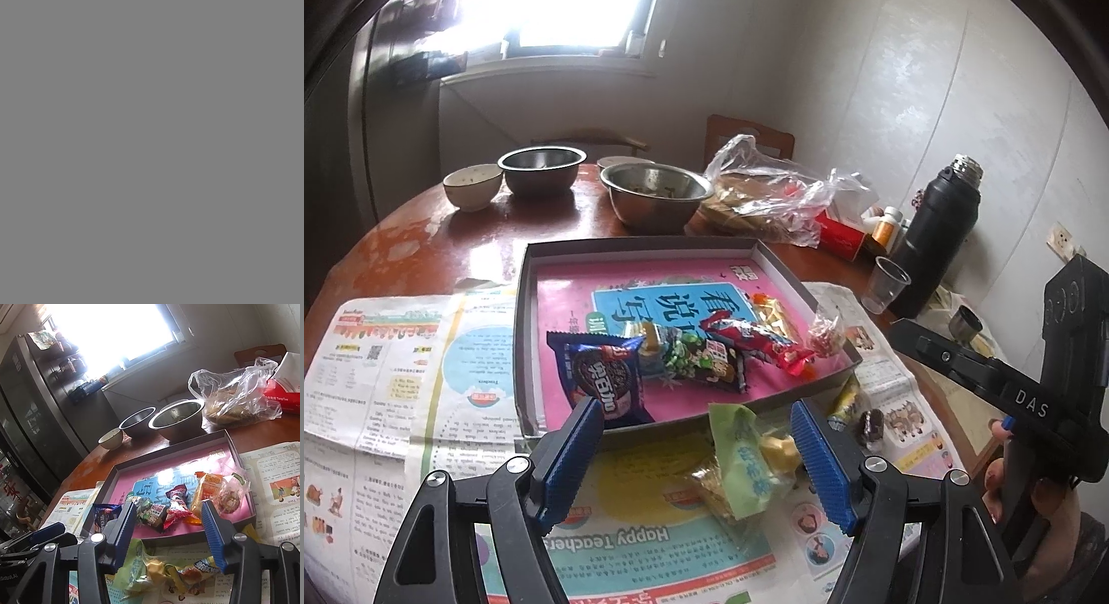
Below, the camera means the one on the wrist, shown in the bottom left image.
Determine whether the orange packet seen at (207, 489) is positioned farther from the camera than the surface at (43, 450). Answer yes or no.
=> No.
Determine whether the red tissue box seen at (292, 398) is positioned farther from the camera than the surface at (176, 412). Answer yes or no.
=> No.
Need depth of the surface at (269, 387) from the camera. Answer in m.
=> About 0.336 m.
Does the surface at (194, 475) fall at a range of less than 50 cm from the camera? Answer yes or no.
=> Yes.
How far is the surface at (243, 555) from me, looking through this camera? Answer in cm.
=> About 5.4 cm.
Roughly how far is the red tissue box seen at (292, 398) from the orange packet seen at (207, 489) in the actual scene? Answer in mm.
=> About 330 mm.
